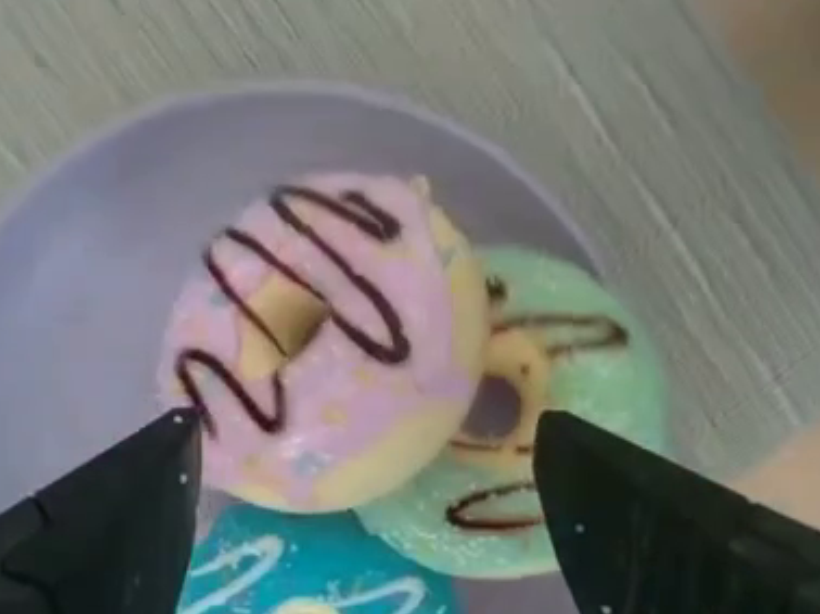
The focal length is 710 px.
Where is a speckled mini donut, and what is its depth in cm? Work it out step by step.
Position in the image: (569, 354)
Opposite edges: (465, 577), (601, 286)
Span in pixels = √((601 − 465)² + (577 − 286)²) = 321 px
Physical span ≈ 7.7 cm
Distance = focal length × physical span / span in pixels = 710 × 7.7 / 321 = 17.0 cm
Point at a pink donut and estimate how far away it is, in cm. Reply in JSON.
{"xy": [324, 339], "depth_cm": 15.4}
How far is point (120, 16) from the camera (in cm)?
20.8
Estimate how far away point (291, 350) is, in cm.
16.1
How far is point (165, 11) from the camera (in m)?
0.208
